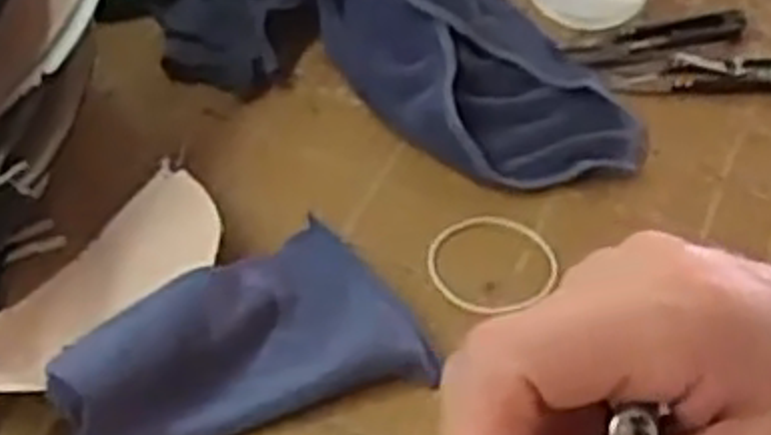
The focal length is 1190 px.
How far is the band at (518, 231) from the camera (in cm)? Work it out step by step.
Opposite edges: (426, 267), (560, 267)
Physical span ~ 6.0 cm
Span in the image = 560 - 426 = 134 px
Distance from the camera = focal length * physical span / span in the image = 1190 * 6.0 / 134 = 53.3 cm
